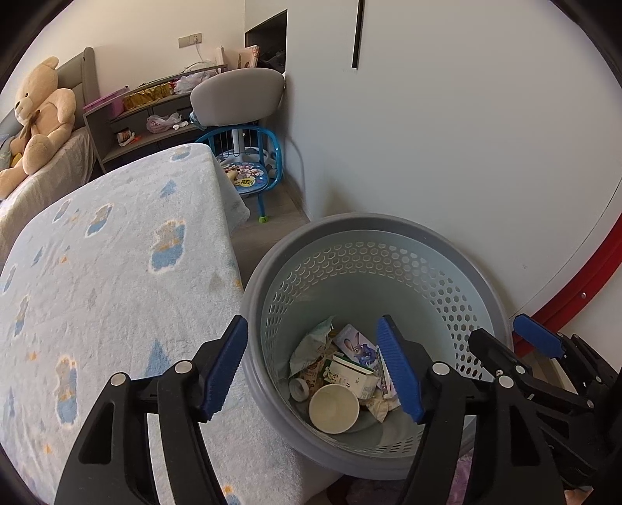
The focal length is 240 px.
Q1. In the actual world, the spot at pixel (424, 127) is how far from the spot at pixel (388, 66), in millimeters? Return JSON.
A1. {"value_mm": 147}

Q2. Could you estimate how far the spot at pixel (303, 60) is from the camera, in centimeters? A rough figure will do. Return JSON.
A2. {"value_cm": 55}

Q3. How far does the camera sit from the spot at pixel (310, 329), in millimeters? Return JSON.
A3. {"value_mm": 359}

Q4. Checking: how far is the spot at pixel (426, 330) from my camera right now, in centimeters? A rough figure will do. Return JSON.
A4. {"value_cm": 31}

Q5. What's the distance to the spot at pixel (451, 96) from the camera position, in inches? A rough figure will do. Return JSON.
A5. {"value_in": 9}

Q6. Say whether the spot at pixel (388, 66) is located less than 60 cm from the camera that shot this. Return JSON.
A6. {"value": true}

